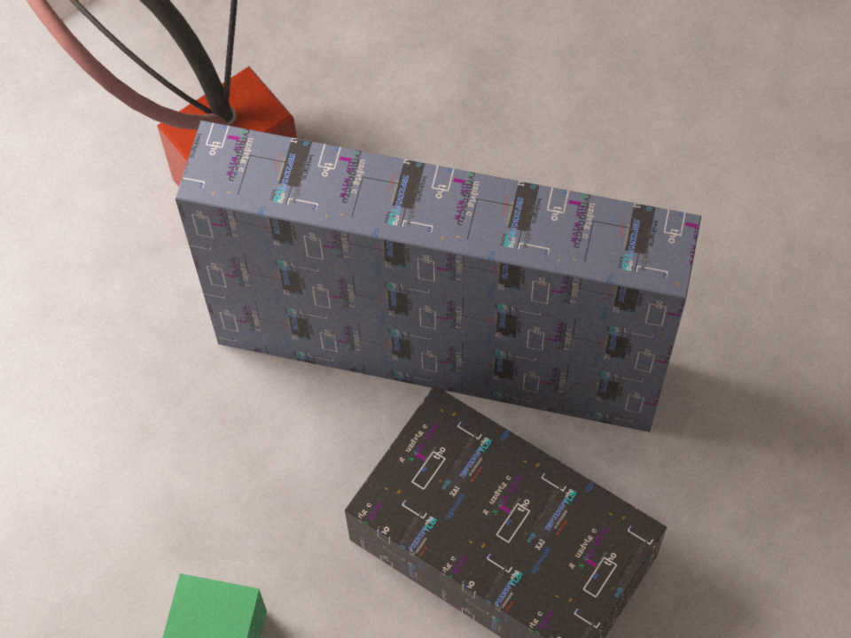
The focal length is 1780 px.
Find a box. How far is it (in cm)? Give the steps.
Location: (501, 526)
Opposite edges: (381, 458), (624, 606)
Span in the image = sqrt((624 - 381)**2 + (606 - 458)**2) = 285 px
True span ~ 17.4 cm
Depth = focal length * true span / span in the image = 1780 * 17.4 / 285 = 108.7 cm
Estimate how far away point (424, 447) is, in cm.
111.0
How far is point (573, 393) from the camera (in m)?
1.15
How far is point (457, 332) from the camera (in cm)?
110.3
